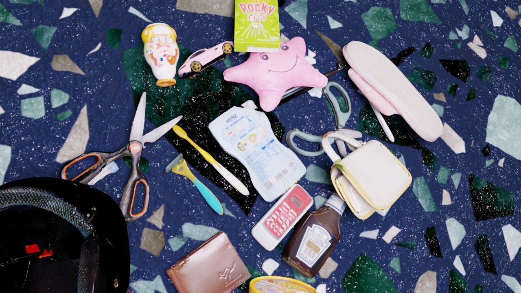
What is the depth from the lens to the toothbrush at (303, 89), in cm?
77.1
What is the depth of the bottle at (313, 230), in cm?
72.5
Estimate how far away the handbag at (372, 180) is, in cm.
73.3
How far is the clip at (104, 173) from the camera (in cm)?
64.4
